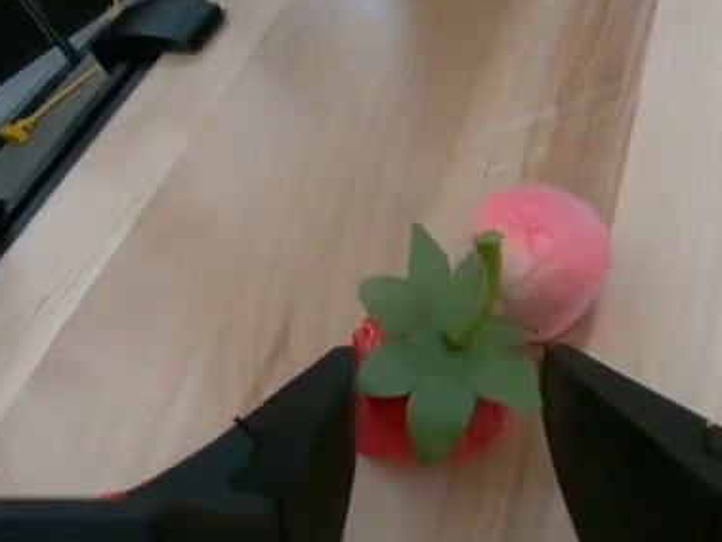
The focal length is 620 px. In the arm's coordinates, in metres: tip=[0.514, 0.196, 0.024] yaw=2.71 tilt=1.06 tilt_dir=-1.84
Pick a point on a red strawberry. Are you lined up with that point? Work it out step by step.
Red strawberry: at (432, 403)
Spot straight below the gripper: (447, 369)
Gap right in the picture ≈ -0.002 m
Gap up in the picture ≈ -0.007 m
Picture right, in the arm's axes = (cos(yaw), sin(yaw)) = (cos(2.71), sin(2.71)) = (-0.908, 0.418)
Picture up, in the arm's axes = (-sin(yaw), cos(yaw)) = (-0.418, -0.908)
Move = gap right × picture right + gap up × picture up = -0.002 × (-0.908, 0.418) + (-0.007) × (-0.418, -0.908) = (0.005, 0.006) m
New position = tip + move = (0.514, 0.196) + (0.005, 0.006) = (0.519, 0.202) m
Distance to move = √(0.005² + 0.006²) = 0.008 m
Lined up (within 0.02 m)? 0.008 < 0.02, so yes
